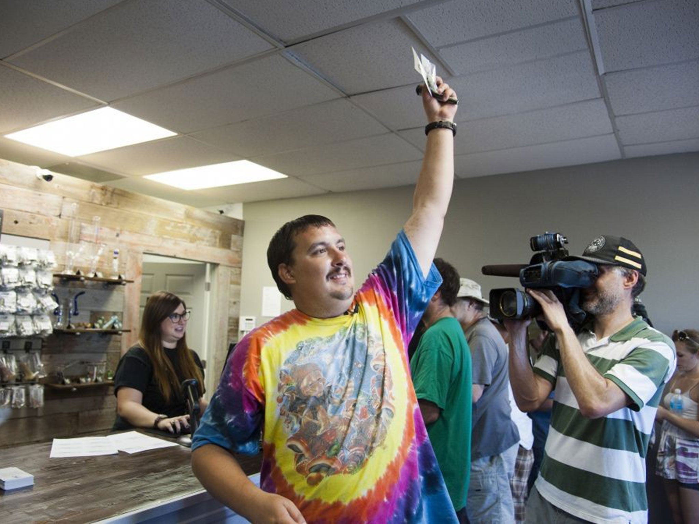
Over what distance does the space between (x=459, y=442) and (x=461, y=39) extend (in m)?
1.62

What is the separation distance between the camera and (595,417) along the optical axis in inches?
53.3

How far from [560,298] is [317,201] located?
12.1 ft

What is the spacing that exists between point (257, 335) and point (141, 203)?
3.66 metres

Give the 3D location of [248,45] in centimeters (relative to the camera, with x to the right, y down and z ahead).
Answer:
(-44, -94, 234)

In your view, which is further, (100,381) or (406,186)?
(406,186)

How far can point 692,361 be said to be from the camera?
313cm

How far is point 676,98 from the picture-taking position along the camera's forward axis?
279 cm

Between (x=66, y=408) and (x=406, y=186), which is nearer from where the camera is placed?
(x=66, y=408)

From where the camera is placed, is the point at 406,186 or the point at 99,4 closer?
the point at 99,4

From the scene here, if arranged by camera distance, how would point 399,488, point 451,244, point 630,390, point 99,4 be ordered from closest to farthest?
point 399,488
point 630,390
point 99,4
point 451,244

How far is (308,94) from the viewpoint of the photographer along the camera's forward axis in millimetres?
2814

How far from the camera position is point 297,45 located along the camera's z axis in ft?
7.64

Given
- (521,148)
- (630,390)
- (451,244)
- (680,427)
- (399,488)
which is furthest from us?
(451,244)

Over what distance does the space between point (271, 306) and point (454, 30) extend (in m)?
3.53

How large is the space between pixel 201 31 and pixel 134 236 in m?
2.49

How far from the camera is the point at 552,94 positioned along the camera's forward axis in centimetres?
277

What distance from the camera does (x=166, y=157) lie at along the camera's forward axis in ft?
12.8

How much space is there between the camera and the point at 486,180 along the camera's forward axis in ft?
14.1

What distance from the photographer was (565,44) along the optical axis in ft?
7.50

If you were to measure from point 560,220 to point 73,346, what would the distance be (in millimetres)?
3655

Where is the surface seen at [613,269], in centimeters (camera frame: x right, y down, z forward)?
(75, 2, 152)

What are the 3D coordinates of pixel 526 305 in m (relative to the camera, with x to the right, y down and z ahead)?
(0.50, 0.12, 1.51)
